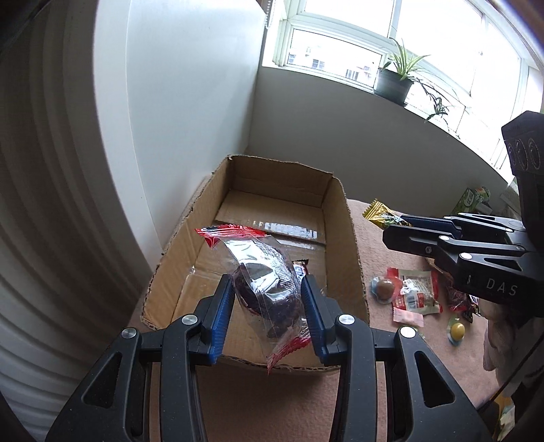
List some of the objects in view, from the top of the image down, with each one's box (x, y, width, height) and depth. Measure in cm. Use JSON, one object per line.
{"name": "potted green plant", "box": [374, 38, 54, 68], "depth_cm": 53.0}
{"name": "cardboard box", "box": [141, 156, 228, 214], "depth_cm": 32.6}
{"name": "brown round candy", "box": [375, 279, 20, 22], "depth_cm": 22.5}
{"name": "pink packet", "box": [393, 307, 31, 20], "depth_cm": 20.2}

